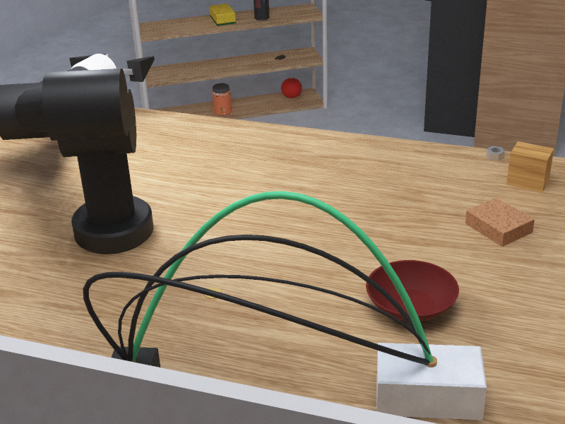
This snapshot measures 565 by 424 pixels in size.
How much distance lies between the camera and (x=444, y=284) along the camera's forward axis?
1189mm

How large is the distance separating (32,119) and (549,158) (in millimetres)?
787

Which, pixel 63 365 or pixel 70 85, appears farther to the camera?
pixel 70 85

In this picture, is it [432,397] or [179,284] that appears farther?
[432,397]

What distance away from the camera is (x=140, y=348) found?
1079 millimetres

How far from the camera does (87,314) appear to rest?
1.192m

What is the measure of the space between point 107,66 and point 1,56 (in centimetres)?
240.1

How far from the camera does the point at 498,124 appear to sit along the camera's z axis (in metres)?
2.923

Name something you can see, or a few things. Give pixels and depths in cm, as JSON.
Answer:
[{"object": "bowl", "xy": [420, 286], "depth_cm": 120.8}, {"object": "box", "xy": [499, 222], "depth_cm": 130.3}]

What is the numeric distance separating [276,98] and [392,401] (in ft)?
7.956

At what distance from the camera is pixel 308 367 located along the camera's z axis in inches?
42.97

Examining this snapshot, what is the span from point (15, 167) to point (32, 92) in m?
0.232

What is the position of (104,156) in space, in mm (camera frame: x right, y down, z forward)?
(-247, -77, 1248)

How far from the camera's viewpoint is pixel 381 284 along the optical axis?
47.27 inches

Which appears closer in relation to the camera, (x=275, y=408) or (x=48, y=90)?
(x=275, y=408)

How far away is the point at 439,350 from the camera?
40.59 inches

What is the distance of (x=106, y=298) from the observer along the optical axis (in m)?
1.220

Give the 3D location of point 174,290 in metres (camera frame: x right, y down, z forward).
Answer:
(-0.148, 0.107, 1.230)
